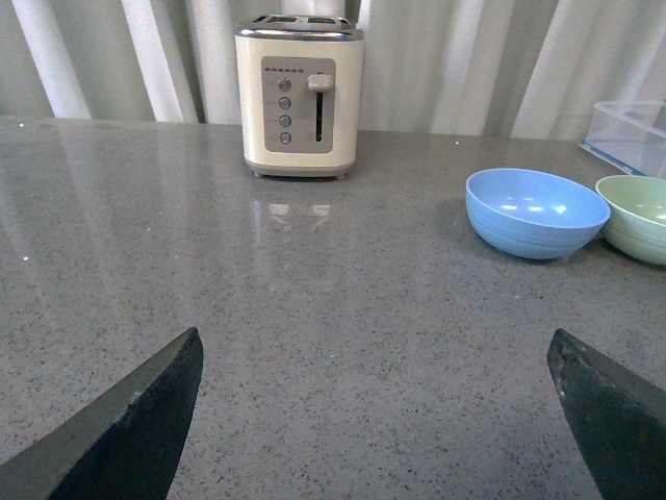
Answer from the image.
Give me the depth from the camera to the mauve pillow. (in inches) can't see any mauve pillow
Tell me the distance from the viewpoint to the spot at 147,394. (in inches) 3.0in
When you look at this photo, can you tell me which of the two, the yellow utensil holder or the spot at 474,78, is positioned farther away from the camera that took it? not found
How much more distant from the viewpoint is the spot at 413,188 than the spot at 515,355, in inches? 10.2in
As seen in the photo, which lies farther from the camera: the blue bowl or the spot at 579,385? the blue bowl
